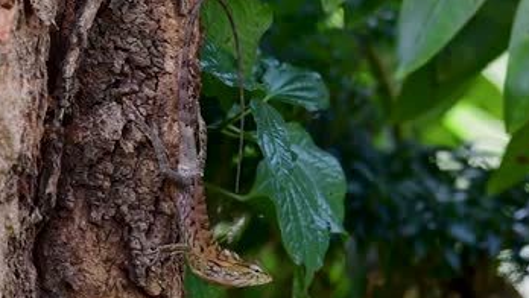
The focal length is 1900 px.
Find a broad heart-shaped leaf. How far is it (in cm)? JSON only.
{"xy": [298, 187], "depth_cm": 76.6}
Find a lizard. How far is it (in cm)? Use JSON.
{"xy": [193, 186], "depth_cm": 68.6}
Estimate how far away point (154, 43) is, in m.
0.677
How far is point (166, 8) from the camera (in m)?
0.681
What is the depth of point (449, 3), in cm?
71.8
